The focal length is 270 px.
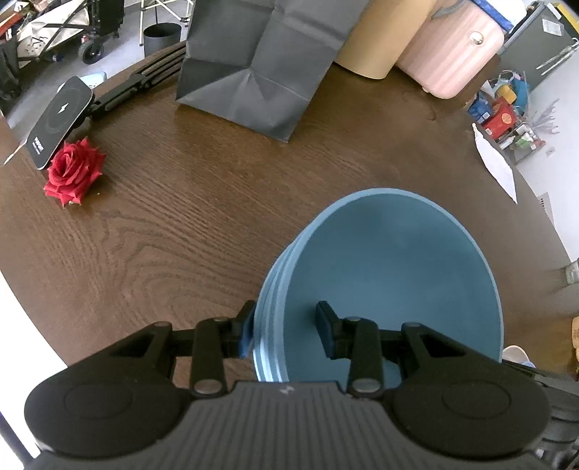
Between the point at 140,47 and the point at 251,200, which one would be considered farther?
the point at 140,47

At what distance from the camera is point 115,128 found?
0.217 metres

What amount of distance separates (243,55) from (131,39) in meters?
1.959

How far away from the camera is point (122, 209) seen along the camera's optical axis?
0.195 meters

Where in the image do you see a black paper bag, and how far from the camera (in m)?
(261, 62), 0.195 m

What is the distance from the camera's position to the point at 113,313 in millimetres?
166

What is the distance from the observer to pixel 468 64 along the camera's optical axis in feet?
1.093

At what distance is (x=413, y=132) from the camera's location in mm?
361

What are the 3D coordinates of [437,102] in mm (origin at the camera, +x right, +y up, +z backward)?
(314, 293, -449)

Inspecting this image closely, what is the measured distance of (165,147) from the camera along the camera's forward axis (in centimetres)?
22.6

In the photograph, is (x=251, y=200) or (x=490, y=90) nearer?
(x=251, y=200)

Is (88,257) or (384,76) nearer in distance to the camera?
(88,257)

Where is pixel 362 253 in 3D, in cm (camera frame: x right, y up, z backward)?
(4.9, -0.8, -17.3)

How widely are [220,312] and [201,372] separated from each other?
0.132 m

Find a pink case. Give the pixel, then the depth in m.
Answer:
[452,47], 0.326 m

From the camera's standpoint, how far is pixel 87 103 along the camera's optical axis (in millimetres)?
166

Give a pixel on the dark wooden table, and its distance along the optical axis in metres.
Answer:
(181,224), 0.207 metres

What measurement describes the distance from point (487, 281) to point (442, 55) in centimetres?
45.8

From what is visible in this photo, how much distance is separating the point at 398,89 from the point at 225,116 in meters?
0.337

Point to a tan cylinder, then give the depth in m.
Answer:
(376, 43), 0.315 m

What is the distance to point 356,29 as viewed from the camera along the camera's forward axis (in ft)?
0.997
